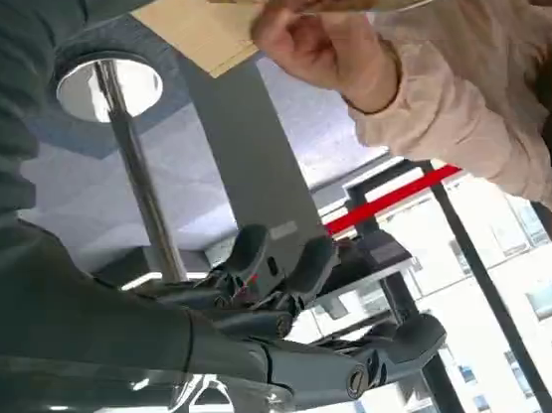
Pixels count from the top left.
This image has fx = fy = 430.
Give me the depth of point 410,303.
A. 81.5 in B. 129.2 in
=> B
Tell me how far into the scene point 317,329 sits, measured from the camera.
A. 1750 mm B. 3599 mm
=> B
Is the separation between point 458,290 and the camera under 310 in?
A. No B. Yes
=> B
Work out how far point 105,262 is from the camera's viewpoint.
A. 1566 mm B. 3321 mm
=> B
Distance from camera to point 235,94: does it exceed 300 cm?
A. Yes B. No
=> B
